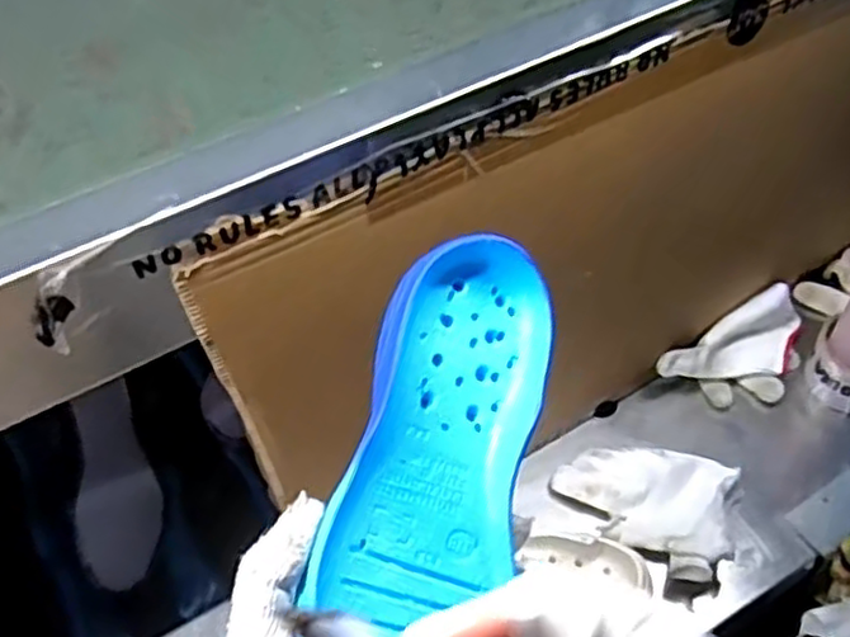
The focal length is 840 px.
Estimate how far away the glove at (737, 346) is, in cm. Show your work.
Opposite edges: (656, 372), (789, 287)
Actual size ≈ 15.6 cm
Size in the image = √((789 − 656)² + (372 − 287)²) = 158 px
Depth = focal length × actual size / size in the image = 840 × 15.6 / 158 = 82.9 cm
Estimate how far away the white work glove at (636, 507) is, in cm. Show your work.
Opposite edges: (549, 481), (727, 525)
Actual size ≈ 16.4 cm
Size in the image = √((727 − 549)² + (525 − 481)²) = 183 px
Depth = focal length × actual size / size in the image = 840 × 16.4 / 183 = 75.3 cm
